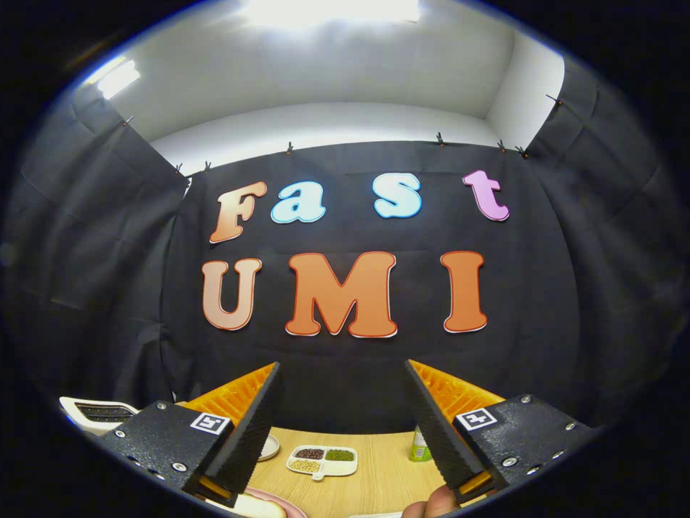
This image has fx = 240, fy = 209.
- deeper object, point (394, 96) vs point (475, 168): point (394, 96)
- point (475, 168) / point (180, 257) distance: 1.68 meters
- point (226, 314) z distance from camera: 0.85 meters
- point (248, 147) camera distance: 2.01 meters
